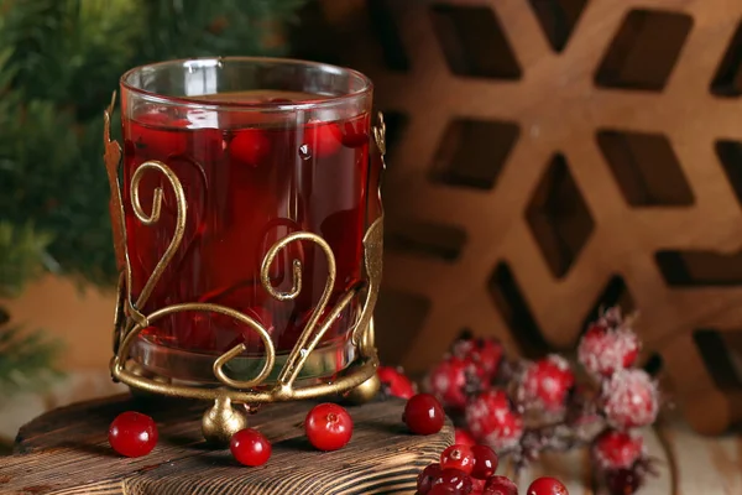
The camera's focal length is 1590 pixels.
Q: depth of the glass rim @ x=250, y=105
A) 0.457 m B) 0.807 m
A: A
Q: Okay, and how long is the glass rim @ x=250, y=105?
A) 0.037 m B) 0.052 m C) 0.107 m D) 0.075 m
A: D
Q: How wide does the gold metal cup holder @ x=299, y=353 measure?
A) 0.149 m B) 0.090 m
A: B
